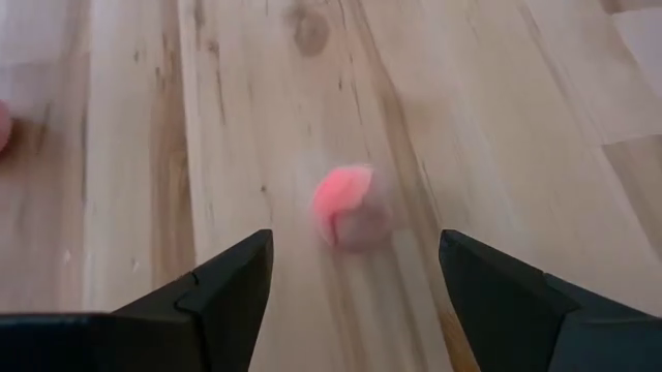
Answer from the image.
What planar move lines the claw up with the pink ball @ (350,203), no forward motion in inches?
I'd say 0.2 inches to the left and 0.5 inches up.
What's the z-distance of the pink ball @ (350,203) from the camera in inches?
Maybe 4.4 inches.
